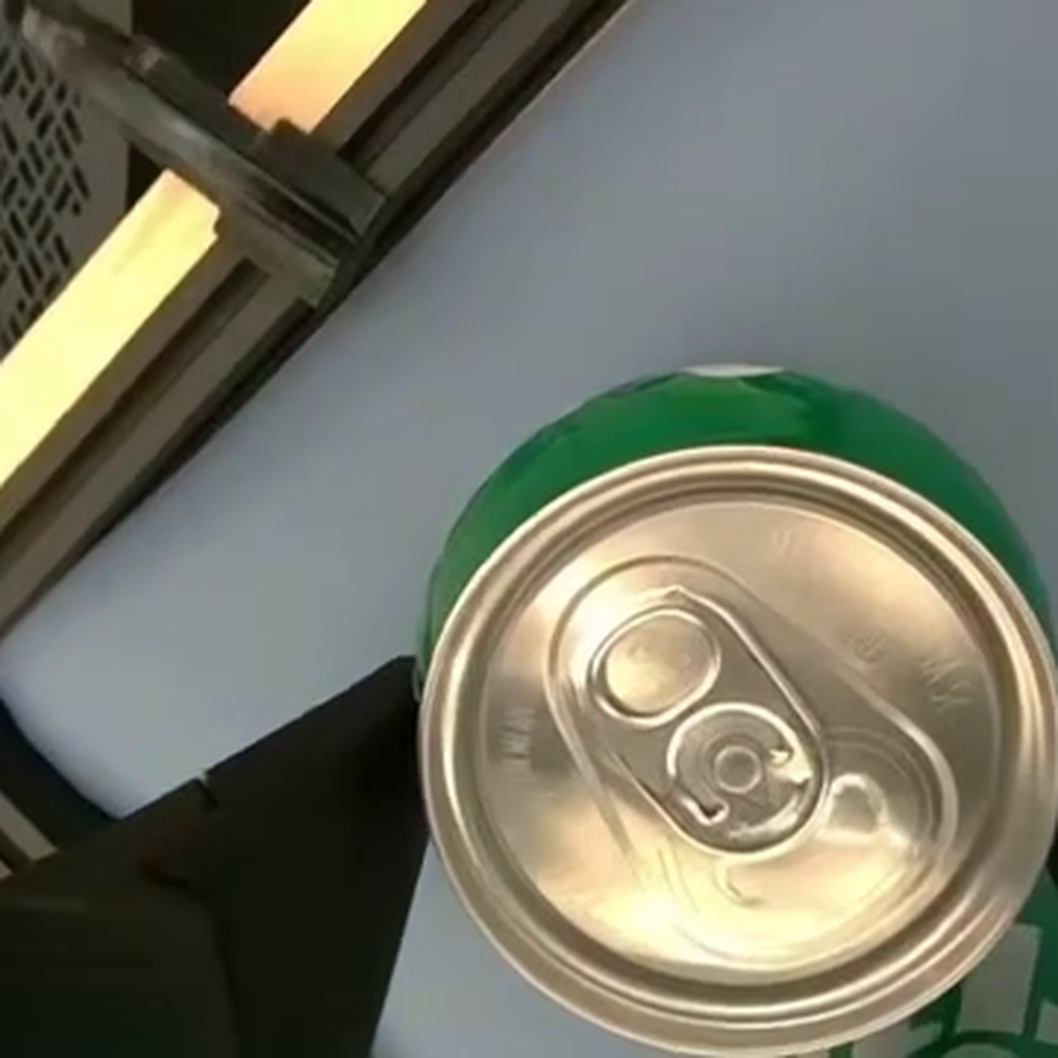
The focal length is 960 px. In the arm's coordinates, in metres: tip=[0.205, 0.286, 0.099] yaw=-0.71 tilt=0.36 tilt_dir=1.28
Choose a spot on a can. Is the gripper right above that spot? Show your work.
Can: at (742, 792)
Where the gripper would land: (730, 705)
Error right in the picture ≈ 0.003 m
Error up in the picture ≈ -0.003 m
Picture right, in the arm's axes = (cos(yaw), sin(yaw)) = (cos(-0.71), sin(-0.71)) = (0.758, -0.652)
Picture up, in the arm's axes = (-sin(yaw), cos(yaw)) = (0.652, 0.758)
Move = error right × picture right + error up × picture up = 0.003 × (0.758, -0.652) + (-0.003) × (0.652, 0.758) = (0.000, -0.004) m
Goal = tip + move = (0.205, 0.286) + (0.000, -0.004) = (0.205, 0.282) m
Length of the move = √(0.000² + (-0.004)²) = 0.004 m
Lined up (within 0.02 m)? 0.004 < 0.02, so yes
